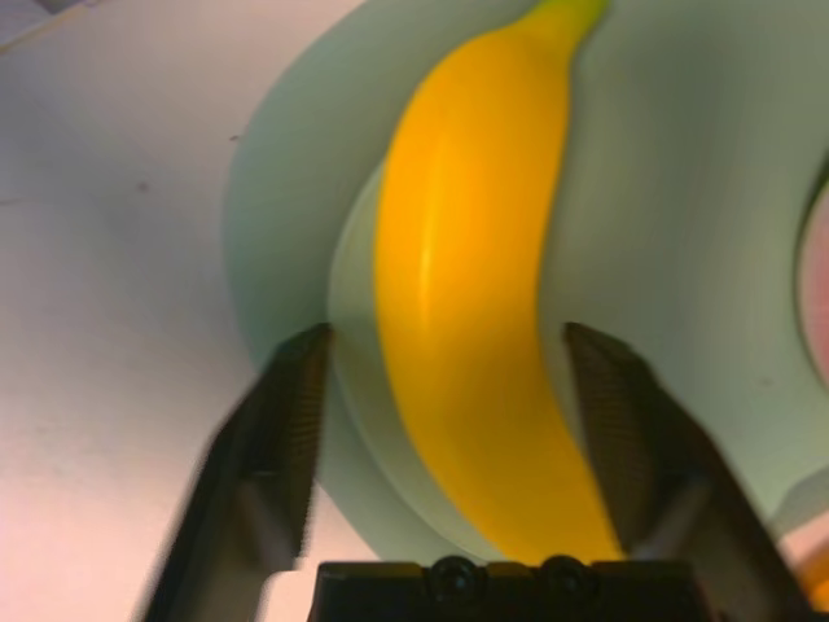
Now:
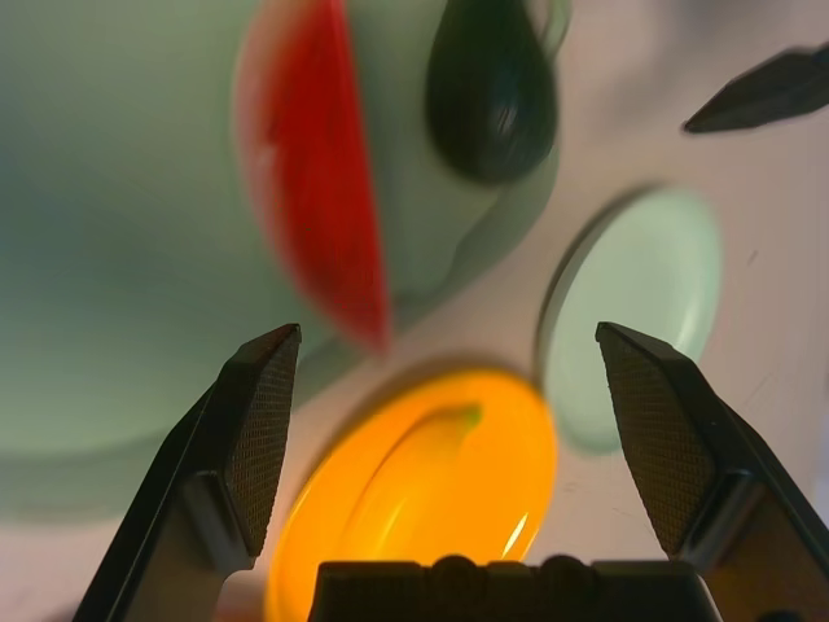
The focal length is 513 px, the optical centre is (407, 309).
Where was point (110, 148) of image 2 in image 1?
[618, 230]
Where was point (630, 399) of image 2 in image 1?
on the gripper
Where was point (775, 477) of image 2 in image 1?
on the gripper
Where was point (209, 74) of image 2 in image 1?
[741, 132]
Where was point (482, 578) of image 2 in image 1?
on the gripper
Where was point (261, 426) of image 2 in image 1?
on the gripper
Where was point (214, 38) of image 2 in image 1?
[758, 86]
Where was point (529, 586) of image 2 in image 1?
on the gripper
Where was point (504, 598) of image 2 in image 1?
on the gripper
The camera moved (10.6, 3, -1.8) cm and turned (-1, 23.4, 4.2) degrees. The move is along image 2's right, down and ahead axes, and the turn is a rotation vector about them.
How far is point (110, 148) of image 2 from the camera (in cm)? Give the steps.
In image 1: (618, 230)
Lens distortion: small
With the camera's turn undone = (618, 230) rotated by (1, -23.4, -4.2) degrees = (392, 220)
Disparity in x = 392 - 110 = 282 px
Pixels from centre = 392 - 407 = -15 px
Depth = (focal length · move right - pixels from centre · move ahead) / disparity = (513 · 10.6 - (-15) · (-1.8)) / 282 = (5437.8 - 27) / 282 = 5410.8 / 282 = 19.2 cm
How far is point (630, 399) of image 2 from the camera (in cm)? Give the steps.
In image 1: it moves with the camera, so can't triangulate
Depth ≈ 11.0 cm
